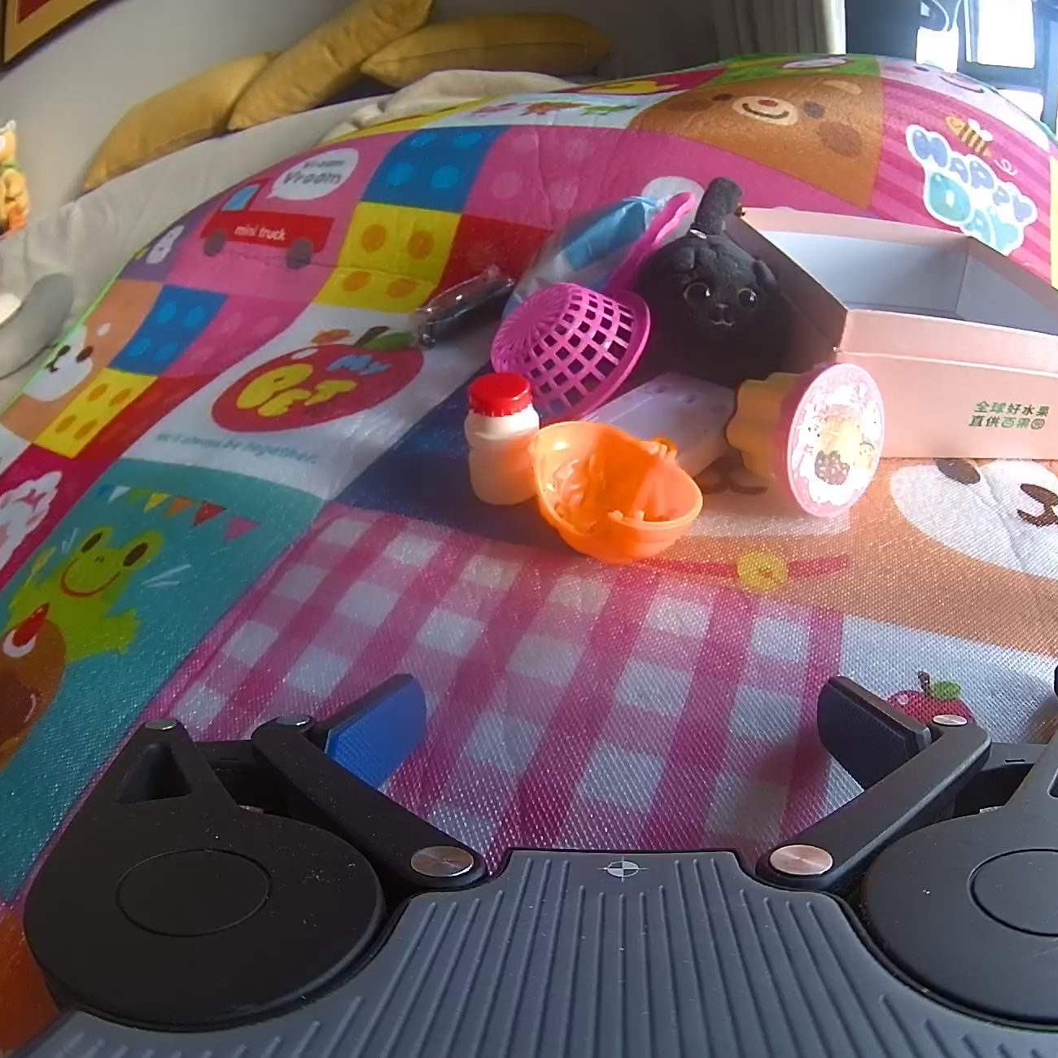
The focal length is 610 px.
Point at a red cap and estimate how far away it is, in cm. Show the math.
Pixel: (498, 395)
Endpoints: (469, 394), (531, 394)
Span in pixels = 531 − 469 = 62 px
Actual span ≈ 2.1 cm
Distance from the camera = focal length × actual span ÷ span in pixels = 610 × 2.1 ÷ 62 = 20.7 cm
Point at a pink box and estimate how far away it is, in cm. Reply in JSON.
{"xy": [986, 365], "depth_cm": 21.7}
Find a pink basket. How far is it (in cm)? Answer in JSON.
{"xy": [570, 339], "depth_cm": 22.9}
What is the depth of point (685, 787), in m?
0.135
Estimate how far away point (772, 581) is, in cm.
19.0
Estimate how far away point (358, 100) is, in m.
0.745
